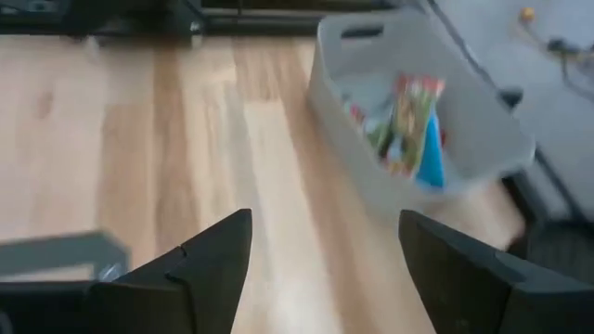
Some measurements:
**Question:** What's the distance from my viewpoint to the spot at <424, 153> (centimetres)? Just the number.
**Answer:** 28.4

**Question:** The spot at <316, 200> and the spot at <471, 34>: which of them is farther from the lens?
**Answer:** spot at <471, 34>

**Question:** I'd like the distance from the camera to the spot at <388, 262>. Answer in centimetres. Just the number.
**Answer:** 27.5

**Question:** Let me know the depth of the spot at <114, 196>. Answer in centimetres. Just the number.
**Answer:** 25.4

